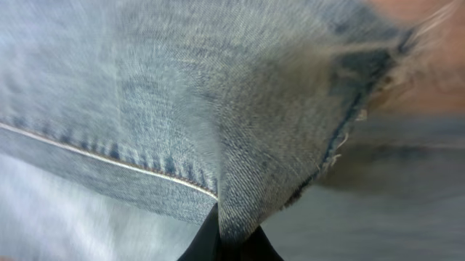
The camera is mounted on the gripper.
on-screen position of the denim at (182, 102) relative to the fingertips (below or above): Above.
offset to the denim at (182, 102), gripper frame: 1.1 in left / 1.1 in up / 2.4 in forward.
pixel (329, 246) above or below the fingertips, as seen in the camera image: Below.
